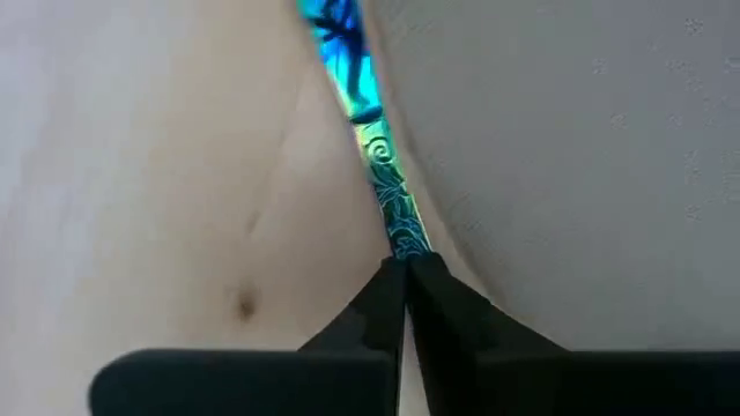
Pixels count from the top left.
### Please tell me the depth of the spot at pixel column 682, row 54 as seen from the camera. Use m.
About 0.101 m.

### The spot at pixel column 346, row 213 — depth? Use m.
It's roughly 0.101 m from the lens.

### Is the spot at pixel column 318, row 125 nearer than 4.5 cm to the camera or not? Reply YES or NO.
NO

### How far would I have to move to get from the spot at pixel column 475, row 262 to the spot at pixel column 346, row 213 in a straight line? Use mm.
Close to 38 mm.

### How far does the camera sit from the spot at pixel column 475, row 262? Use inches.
Close to 4.1 in.

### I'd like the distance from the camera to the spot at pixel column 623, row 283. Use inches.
About 4.1 in from the camera.

